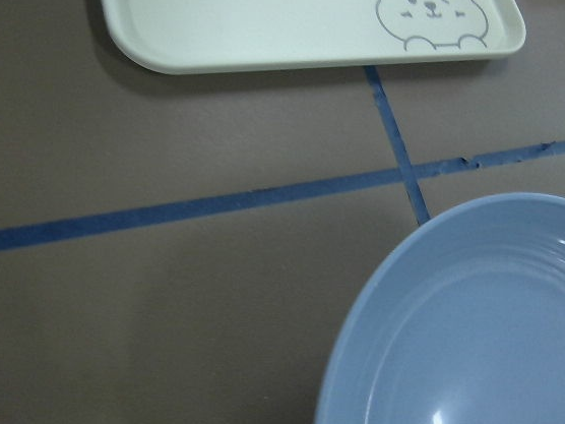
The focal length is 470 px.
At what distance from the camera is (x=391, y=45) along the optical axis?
0.320m

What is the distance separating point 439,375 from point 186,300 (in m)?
0.118

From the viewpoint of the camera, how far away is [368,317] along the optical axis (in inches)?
7.19

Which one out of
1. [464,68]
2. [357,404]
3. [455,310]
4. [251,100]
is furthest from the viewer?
[464,68]

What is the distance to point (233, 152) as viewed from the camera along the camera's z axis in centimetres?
25.8

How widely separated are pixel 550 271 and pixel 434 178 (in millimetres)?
104

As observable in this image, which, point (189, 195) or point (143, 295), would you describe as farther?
point (189, 195)

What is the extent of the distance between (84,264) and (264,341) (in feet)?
0.301

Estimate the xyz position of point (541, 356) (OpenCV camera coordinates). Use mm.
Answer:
(115, 64, 208)

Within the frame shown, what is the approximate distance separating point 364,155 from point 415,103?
0.060m

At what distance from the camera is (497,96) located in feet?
1.131

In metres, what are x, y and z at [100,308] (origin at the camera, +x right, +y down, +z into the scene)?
(-0.081, 0.043, 0.210)

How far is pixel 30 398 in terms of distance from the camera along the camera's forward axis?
19.1cm

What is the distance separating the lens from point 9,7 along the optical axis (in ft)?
0.790

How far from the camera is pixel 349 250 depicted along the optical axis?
263 millimetres

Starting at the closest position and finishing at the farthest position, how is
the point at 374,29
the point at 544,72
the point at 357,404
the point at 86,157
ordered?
the point at 357,404, the point at 86,157, the point at 374,29, the point at 544,72

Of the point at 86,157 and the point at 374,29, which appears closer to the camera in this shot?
the point at 86,157

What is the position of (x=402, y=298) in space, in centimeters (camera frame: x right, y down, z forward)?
(4.8, 3.5, 19.0)

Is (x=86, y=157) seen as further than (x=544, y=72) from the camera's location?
No

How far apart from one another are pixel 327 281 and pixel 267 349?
1.93 inches

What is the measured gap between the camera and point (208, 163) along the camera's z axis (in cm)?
25.1

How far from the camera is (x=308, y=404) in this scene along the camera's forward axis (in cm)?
23.0

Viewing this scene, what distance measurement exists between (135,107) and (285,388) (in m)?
0.161
